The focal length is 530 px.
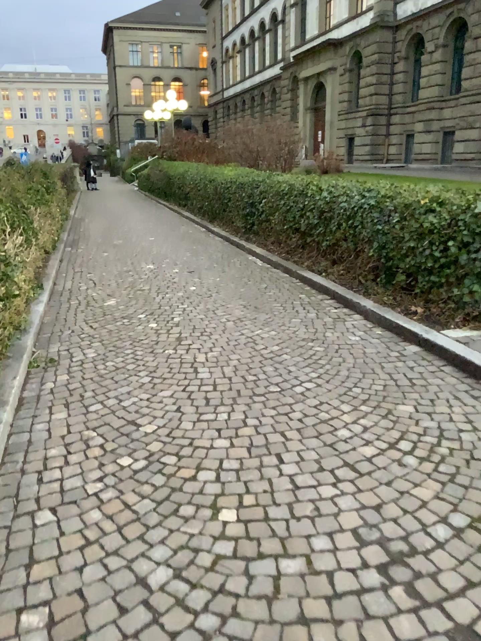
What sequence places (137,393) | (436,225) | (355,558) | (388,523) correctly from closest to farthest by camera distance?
(355,558) < (388,523) < (137,393) < (436,225)

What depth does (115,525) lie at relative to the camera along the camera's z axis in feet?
7.21

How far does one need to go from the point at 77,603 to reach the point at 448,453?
1.86 m

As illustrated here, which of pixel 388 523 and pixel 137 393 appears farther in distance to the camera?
pixel 137 393

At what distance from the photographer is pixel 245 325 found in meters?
4.70

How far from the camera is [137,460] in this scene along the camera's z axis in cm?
269

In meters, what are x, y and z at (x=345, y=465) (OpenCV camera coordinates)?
(0.52, 0.75, 2.60)

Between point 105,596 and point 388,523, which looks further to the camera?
point 388,523

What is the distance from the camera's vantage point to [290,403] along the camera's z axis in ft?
10.8

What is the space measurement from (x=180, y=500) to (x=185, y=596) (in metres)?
0.54

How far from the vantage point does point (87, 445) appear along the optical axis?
9.33ft

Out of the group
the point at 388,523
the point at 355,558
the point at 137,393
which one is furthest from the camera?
the point at 137,393

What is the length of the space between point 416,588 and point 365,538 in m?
0.28

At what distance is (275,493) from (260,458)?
0.31 meters

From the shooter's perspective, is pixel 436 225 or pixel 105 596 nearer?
pixel 105 596

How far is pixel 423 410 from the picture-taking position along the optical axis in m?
3.15

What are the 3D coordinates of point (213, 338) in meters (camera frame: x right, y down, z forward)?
(-0.22, 0.21, 4.42)

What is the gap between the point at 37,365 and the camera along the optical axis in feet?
12.9

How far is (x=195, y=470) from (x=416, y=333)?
98.9 inches

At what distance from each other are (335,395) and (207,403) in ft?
2.67

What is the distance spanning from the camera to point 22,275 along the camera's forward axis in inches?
194

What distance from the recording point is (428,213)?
486 cm

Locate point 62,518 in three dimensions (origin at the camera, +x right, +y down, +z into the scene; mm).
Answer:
(-752, 872, 2252)
